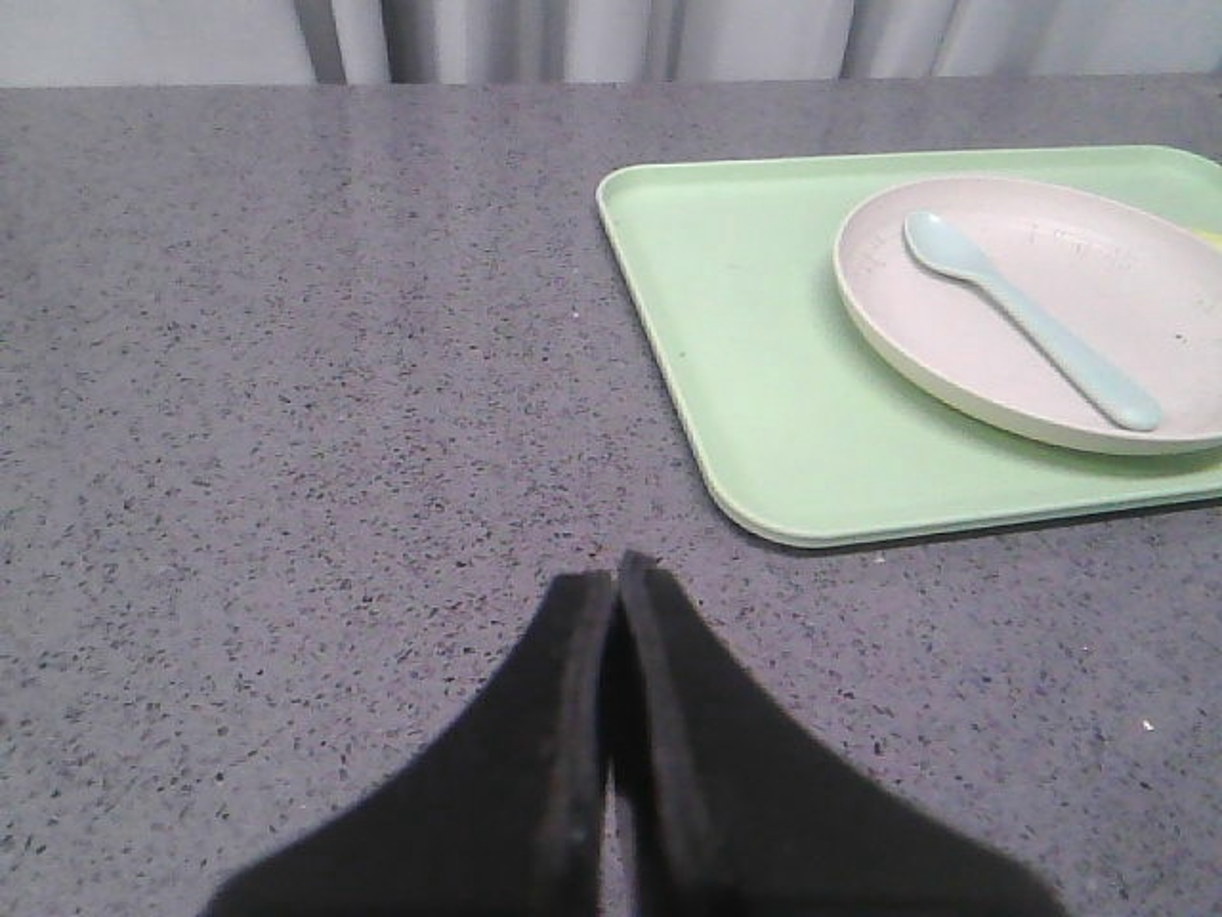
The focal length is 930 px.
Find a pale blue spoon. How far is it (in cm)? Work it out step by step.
Location: (1032, 316)
Edge pixels: (905, 219), (1157, 425)
Span in pixels = √((1157 - 905)² + (425 - 219)²) = 325 px
True span ≈ 15.4 cm
Depth = focal length × true span / span in pixels = 930 × 15.4 / 325 = 44.1 cm
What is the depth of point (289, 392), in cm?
37.1
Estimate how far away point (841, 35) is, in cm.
64.0
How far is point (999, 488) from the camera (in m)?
0.35
